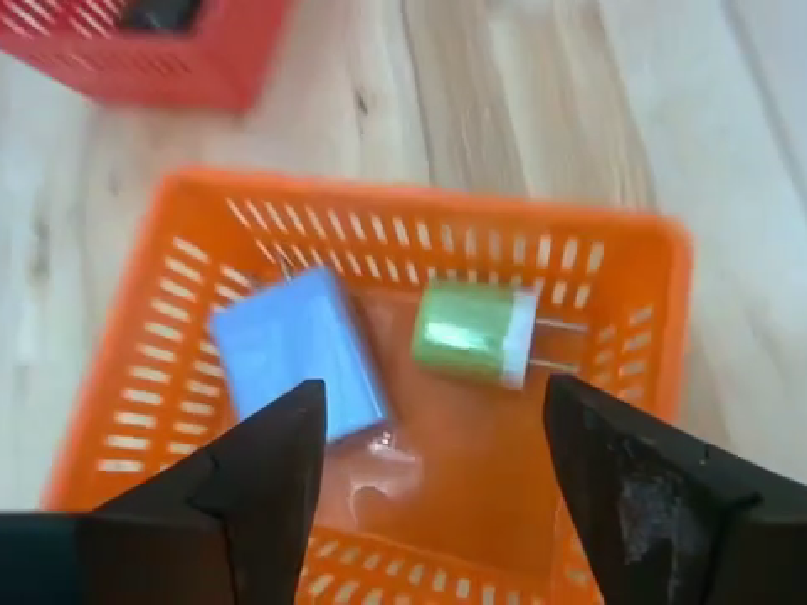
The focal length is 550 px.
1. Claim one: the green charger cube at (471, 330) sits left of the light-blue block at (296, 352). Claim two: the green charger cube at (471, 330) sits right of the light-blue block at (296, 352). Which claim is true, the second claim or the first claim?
the second claim
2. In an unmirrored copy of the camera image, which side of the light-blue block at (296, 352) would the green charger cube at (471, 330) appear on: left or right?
right
